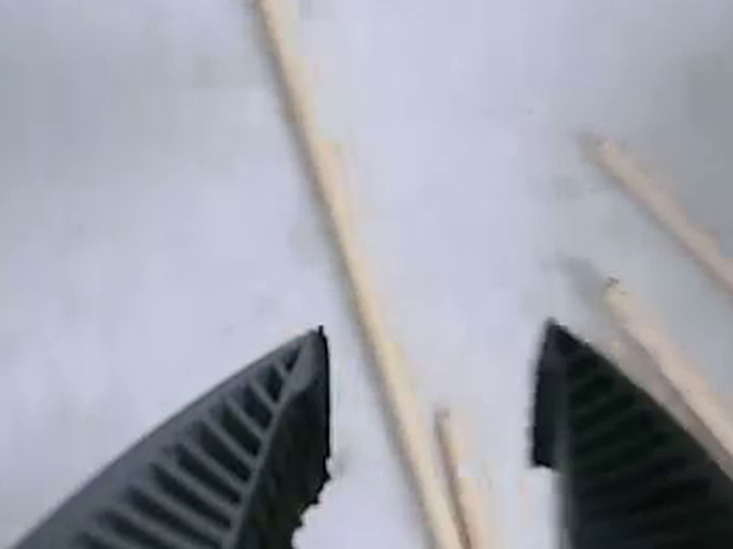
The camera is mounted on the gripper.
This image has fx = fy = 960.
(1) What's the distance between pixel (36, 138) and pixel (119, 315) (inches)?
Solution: 1.6 inches
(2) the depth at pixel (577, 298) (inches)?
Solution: 7.9 inches
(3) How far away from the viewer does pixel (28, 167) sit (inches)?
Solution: 7.8 inches
